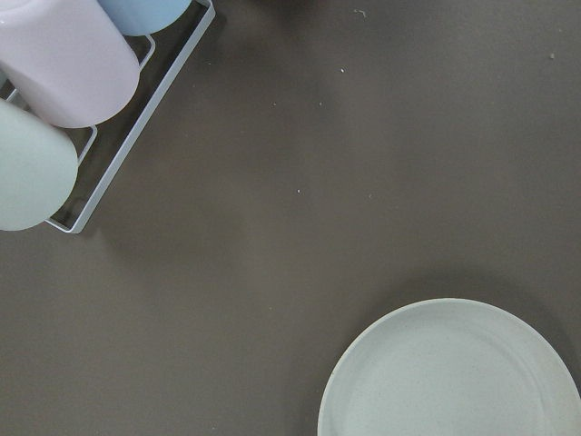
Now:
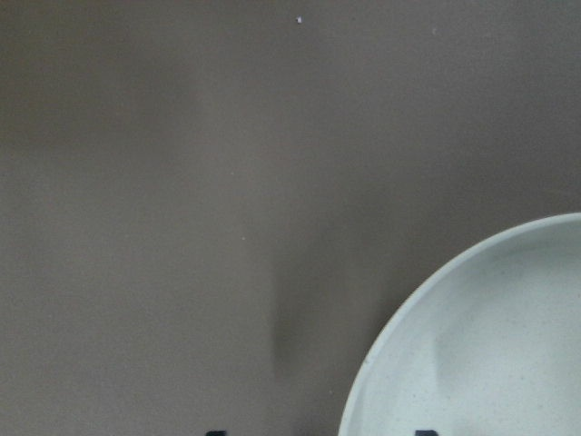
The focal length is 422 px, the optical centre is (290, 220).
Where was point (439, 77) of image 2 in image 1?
[373, 220]
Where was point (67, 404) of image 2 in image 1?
[175, 399]
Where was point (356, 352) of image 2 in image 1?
[330, 370]
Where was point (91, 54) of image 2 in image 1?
[187, 209]
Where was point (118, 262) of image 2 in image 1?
[202, 322]
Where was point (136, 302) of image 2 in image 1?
[212, 343]
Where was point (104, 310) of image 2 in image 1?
[195, 347]
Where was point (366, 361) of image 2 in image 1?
[334, 374]
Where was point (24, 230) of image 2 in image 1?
[152, 304]
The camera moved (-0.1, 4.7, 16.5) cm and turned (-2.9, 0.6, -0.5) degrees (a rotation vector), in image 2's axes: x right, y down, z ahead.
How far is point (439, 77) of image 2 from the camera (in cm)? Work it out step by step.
In image 1: (373, 220)
Lens distortion: small
Corrected for the turn = (373, 220) rotated by (2.9, -0.6, 0.5) degrees = (369, 199)
Shift in y = 199 - 77 = 122 px
Pixels from centre = 199 - 220 = -21 px
Depth = (focal length · move down - pixels from centre · move ahead) / shift = (422 · 4.7 - (-21) · 16.5) / 122 = (1983.4 - (-346.5)) / 122 = 2329.9 / 122 = 19.1 cm
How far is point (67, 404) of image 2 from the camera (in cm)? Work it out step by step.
In image 1: (175, 399)
Lens distortion: small
Corrected for the turn = (175, 399) rotated by (2.9, -0.6, 0.5) degrees = (171, 374)
Shift in x = 171 - 67 = 104 px
Pixels from centre = 171 - 290 = -119 px
Depth = (focal length · move right - pixels from centre · move ahead) / shift = (422 · (-0.1) - (-119) · 16.5) / 104 = (-42.2 - (-1963.5)) / 104 = 1921.3 / 104 = 18.5 cm
